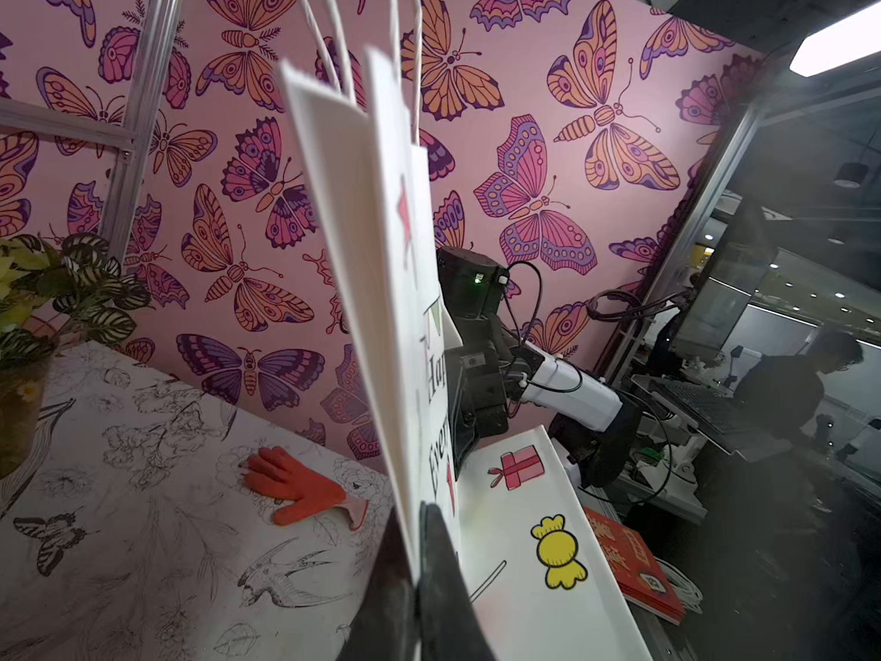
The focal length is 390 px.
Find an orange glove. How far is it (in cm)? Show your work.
Location: (278, 476)
Endpoints: (248, 466), (319, 512)
Apparent size = √((319 - 248)² + (512 - 466)²) = 85 px
Physical size ≈ 14.4 cm
Distance from the camera = focal length × physical size / apparent size = 390 × 14.4 / 85 = 66.1 cm
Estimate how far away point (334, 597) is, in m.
0.541
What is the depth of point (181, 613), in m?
0.455
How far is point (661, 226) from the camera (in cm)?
70.3
